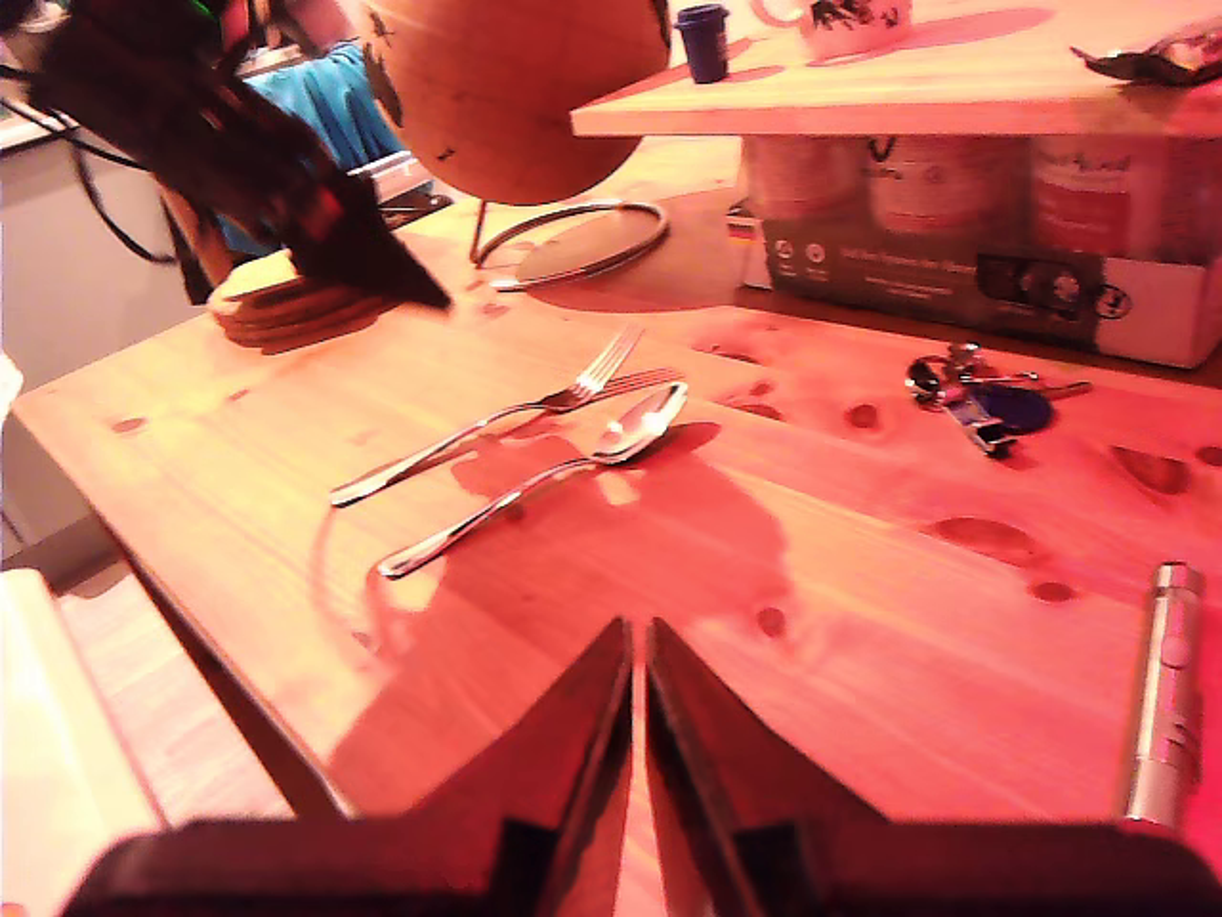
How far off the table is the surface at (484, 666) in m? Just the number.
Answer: 0.000
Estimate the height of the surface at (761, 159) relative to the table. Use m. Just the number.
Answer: 0.094
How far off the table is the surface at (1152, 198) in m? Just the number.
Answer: 0.084
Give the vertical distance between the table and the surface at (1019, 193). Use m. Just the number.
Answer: 0.079
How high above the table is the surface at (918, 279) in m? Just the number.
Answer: 0.027
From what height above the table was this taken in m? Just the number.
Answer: 0.249
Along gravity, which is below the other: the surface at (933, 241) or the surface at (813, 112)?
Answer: surface at (933, 241)
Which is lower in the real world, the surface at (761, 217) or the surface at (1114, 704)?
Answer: surface at (1114, 704)
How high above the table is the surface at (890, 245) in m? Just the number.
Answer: 0.046
